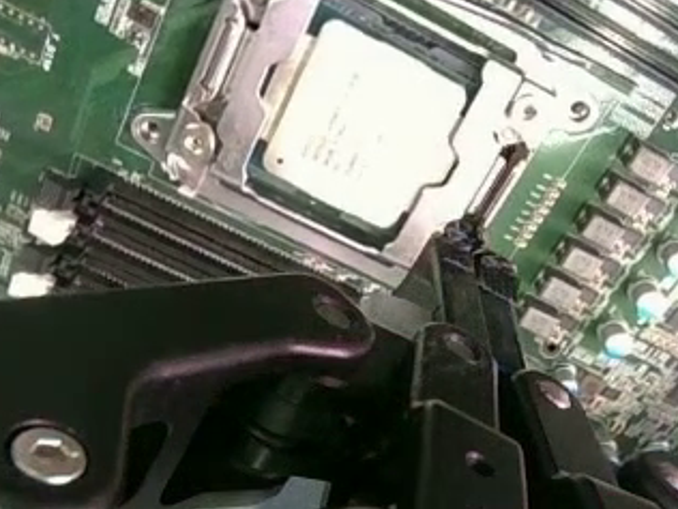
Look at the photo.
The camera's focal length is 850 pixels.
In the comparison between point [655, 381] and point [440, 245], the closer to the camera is point [440, 245].
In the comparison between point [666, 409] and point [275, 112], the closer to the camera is point [275, 112].
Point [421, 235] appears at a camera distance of 224 mm.
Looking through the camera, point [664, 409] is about 249 mm away.
